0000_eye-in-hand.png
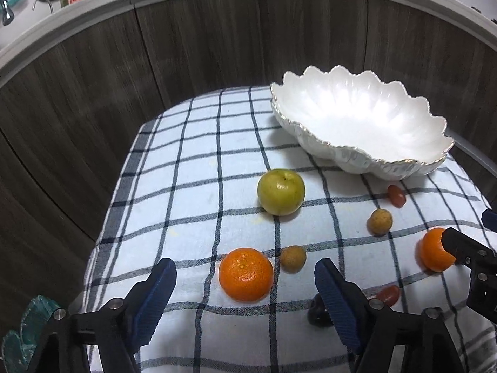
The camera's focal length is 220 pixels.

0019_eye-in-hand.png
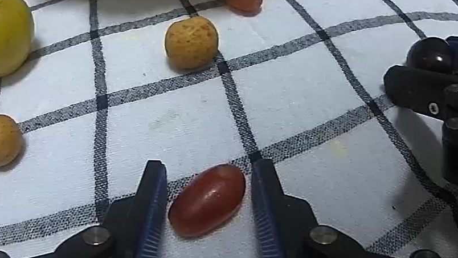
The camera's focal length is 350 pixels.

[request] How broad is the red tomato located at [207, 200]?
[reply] 0.018 meters.
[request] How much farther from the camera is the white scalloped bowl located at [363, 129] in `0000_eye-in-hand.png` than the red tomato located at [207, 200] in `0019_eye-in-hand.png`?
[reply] 0.186 meters.
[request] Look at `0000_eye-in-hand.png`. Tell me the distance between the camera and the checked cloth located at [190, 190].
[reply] 0.259 meters.
